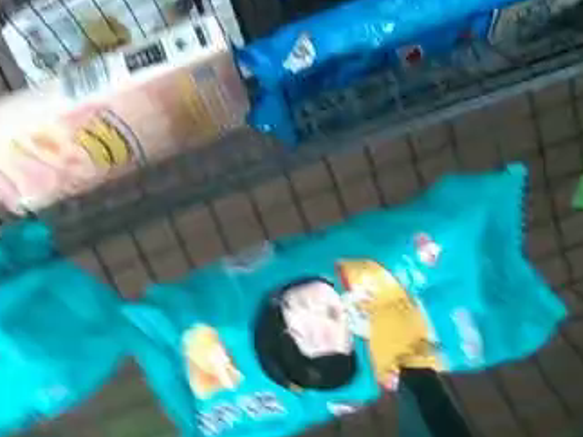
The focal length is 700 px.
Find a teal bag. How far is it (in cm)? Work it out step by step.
Location: (282, 336)
Edge pixels: (149, 385), (522, 253)
Size in pixels = √((522 − 149)² + (385 − 253)²) = 396 px
Physical size ≈ 11.4 cm
Distance from the camera = focal length × physical size ÷ size in pixels = 700 × 11.4 ÷ 396 = 20.2 cm
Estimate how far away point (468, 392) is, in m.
0.693
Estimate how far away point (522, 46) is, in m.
0.370
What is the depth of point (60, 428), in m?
0.672
